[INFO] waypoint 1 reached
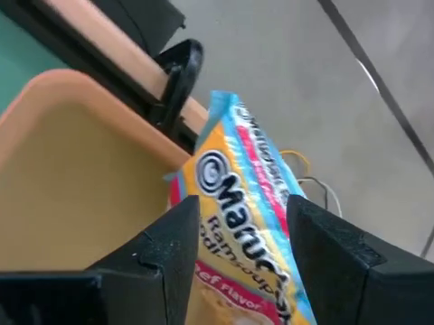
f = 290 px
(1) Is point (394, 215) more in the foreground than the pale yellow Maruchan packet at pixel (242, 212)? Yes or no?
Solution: no
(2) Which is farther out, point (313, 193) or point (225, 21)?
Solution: point (313, 193)
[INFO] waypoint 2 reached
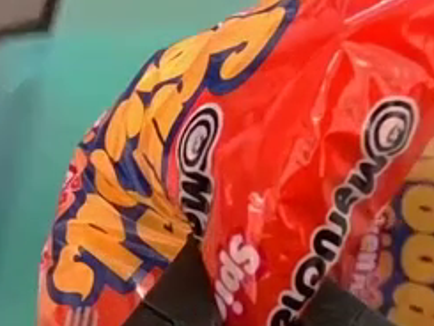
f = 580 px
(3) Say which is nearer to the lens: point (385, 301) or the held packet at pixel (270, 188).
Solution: held packet at pixel (270, 188)
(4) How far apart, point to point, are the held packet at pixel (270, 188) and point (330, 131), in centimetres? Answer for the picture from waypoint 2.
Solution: 1
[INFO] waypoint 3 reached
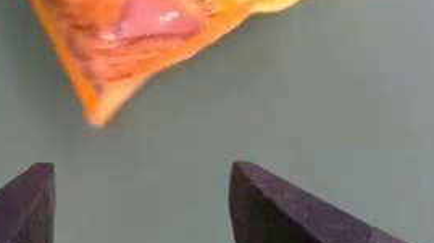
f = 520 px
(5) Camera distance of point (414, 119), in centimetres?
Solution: 25
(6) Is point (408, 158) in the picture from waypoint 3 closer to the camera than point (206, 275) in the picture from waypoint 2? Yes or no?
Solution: no
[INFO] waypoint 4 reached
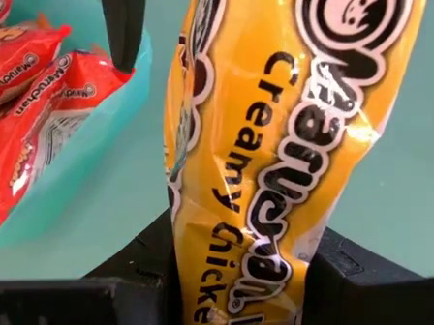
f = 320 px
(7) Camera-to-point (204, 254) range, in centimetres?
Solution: 6
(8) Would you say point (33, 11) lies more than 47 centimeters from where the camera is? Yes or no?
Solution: no
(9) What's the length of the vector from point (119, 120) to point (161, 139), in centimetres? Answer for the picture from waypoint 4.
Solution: 4
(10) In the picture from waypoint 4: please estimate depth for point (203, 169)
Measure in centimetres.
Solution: 6
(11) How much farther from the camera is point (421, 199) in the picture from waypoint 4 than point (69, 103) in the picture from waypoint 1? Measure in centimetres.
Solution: 7
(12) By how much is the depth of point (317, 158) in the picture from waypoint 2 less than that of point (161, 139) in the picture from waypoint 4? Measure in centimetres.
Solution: 21
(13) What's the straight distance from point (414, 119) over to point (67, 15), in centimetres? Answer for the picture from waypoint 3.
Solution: 15
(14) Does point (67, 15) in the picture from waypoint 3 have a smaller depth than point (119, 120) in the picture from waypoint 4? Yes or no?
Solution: yes
